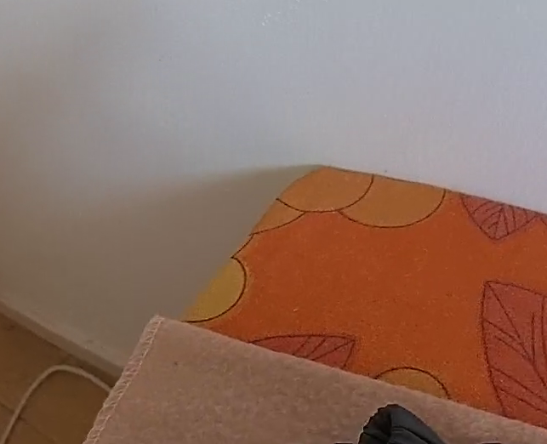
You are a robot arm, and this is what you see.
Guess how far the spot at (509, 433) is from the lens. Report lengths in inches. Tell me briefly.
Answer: About 3.9in.
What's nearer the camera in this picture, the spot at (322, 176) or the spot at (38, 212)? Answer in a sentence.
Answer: I'd say the spot at (322, 176).
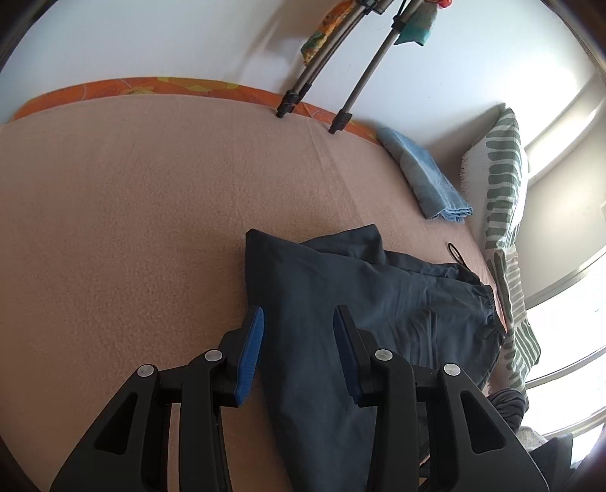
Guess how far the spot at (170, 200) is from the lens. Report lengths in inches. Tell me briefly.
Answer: About 7.0in.
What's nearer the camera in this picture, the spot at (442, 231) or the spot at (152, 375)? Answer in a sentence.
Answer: I'd say the spot at (152, 375).
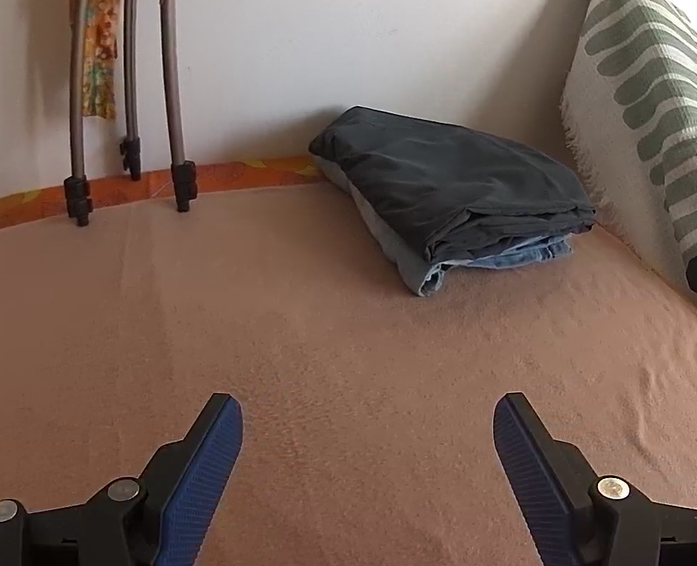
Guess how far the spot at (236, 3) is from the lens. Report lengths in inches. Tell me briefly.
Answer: About 15.7in.
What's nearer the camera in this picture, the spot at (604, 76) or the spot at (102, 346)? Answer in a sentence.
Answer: I'd say the spot at (102, 346).
